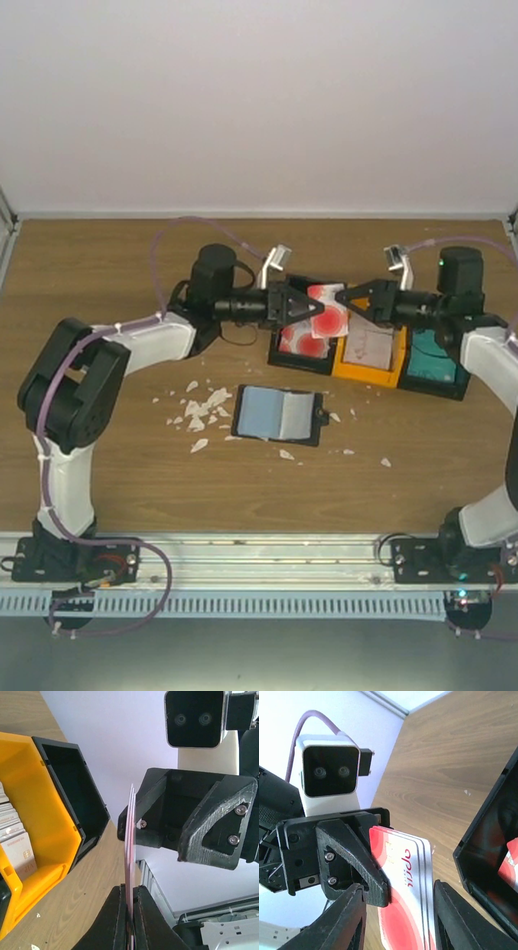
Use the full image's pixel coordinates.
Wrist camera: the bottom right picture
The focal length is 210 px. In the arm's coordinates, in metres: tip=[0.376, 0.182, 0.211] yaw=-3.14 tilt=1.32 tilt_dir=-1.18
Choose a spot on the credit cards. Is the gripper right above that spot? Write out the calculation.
Credit cards: pixel (406, 877)
Where the gripper would land: (421, 898)
Gap right in the image ≈ -0.005 m
Gap up in the image ≈ 0.012 m
Image right, in the arm's axes = (cos(yaw), sin(yaw)) = (cos(-3.14), sin(-3.14)) = (-1.000, -0.002)
Image up, in the arm's axes = (-sin(yaw), cos(yaw)) = (0.002, -1.000)
Move = gap right × image right + gap up × image up = -0.005 × (-1.000, -0.002) + 0.012 × (0.002, -1.000) = (0.005, -0.012) m
Goal = tip + move = (0.376, 0.182) + (0.005, -0.012) = (0.381, 0.170) m
Distance to move = √(0.005² + (-0.012)²) = 0.013 m
Lined up (within 0.02 m)? 0.013 < 0.02, so yes
